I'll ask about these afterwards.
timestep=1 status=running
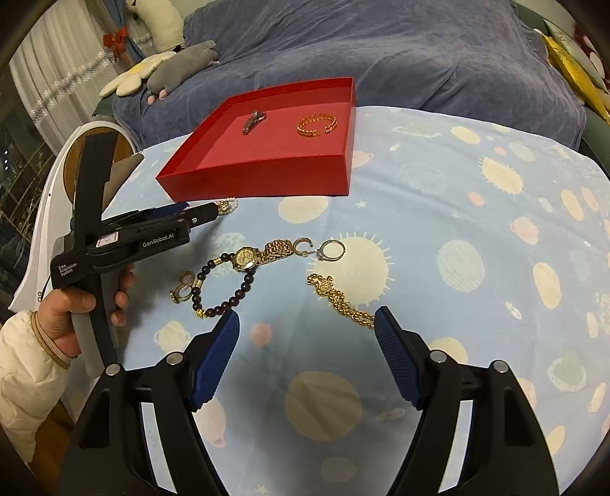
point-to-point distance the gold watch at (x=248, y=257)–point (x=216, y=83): 887 mm
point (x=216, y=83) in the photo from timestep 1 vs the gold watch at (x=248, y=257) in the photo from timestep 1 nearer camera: the gold watch at (x=248, y=257) in the photo from timestep 1
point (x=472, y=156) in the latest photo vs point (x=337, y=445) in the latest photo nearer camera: point (x=337, y=445) in the latest photo
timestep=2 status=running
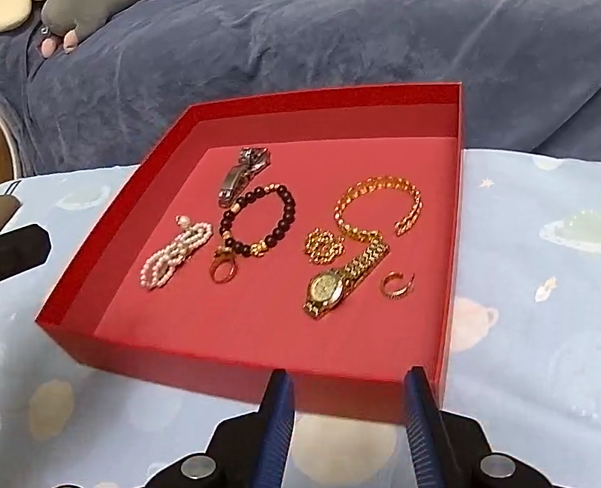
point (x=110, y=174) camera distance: 456 mm
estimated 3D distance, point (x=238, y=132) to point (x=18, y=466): 326 mm
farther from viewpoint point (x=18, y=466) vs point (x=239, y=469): point (x=18, y=466)
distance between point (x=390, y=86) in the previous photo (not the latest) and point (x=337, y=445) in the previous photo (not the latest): 828 mm
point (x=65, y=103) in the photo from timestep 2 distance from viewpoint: 970 mm
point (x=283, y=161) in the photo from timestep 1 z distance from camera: 203 mm
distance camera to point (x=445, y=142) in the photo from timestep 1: 247 mm
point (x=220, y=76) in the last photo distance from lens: 816 mm
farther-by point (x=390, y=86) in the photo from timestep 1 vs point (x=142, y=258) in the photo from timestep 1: 436 mm
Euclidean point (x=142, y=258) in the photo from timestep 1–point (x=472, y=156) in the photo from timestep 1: 362 mm
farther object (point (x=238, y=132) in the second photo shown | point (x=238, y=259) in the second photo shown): point (x=238, y=132) in the second photo shown
